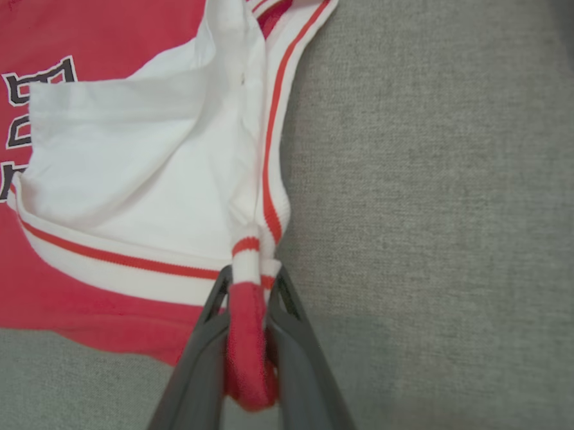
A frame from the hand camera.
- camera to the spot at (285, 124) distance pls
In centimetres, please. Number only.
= 13.2
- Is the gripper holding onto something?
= Yes, it's pinching some fabric.
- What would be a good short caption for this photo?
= Gripper pinching a red and white garment
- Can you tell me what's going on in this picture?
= A dark gripper is pinching the edge of a red and white garment with striped trim that lies on a grey woven-looking surface.
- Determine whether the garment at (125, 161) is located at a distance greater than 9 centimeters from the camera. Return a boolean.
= true
